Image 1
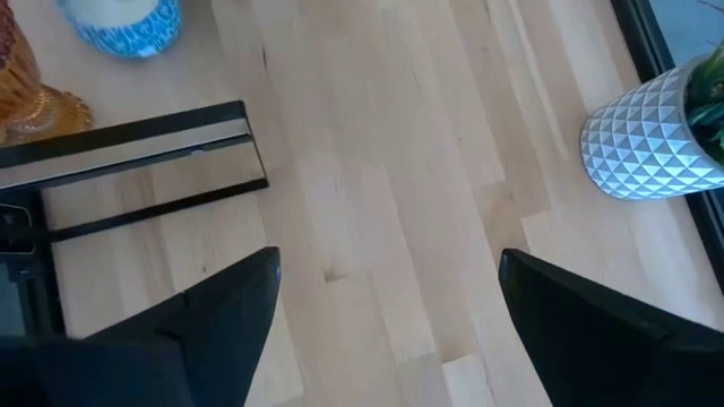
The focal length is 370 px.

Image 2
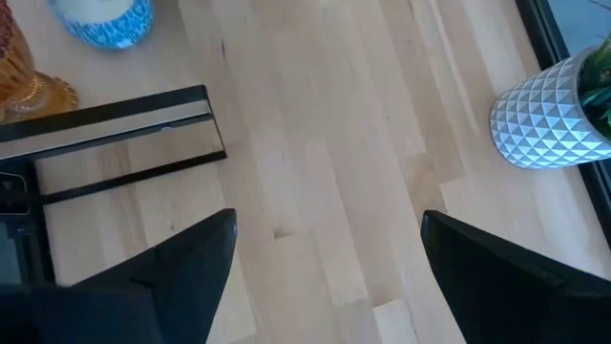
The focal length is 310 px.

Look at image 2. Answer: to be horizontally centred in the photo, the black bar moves right.
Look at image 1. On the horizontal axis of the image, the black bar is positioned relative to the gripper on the left.
